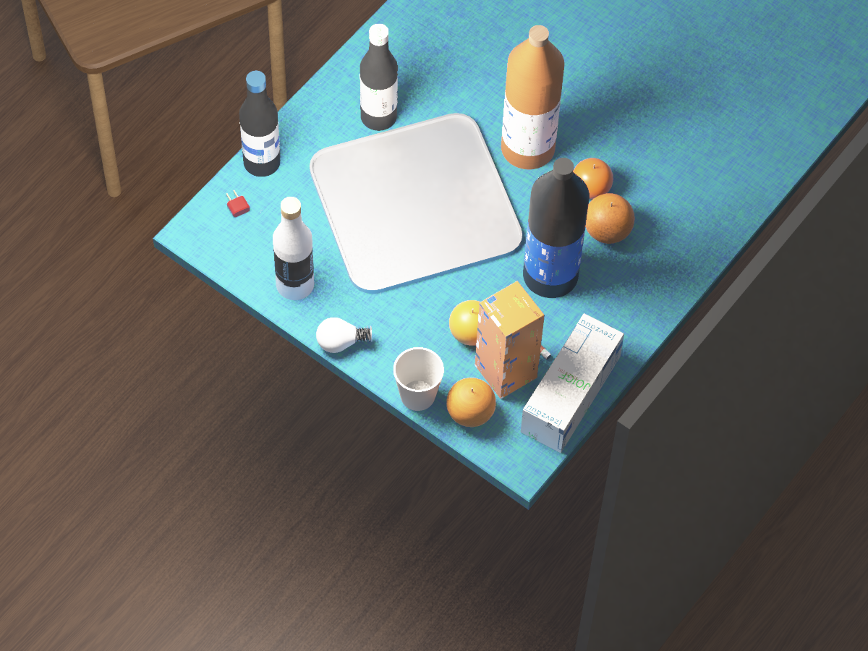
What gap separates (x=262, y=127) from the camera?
3.877 meters

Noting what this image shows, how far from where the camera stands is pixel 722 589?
15.315ft

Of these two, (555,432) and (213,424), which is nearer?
(555,432)

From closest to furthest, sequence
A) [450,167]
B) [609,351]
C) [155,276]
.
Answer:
[609,351] → [450,167] → [155,276]

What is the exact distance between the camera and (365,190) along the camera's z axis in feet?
13.075

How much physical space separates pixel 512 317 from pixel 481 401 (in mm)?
155

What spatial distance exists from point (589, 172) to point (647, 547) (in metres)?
0.599

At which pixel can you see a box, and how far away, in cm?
(508, 339), 364.9 cm

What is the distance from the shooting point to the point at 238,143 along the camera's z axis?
16.858ft

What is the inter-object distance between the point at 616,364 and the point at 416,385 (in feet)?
1.026

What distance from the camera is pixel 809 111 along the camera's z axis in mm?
4082

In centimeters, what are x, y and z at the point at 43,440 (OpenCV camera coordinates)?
(-75.3, 22.3, 479.2)

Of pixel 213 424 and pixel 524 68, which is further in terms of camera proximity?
pixel 213 424

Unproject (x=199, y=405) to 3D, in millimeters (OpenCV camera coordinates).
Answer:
(-457, 156, 4837)

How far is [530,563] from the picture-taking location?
4.686 meters

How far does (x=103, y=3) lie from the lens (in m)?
4.739

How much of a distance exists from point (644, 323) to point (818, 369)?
0.545 metres

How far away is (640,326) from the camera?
12.715ft
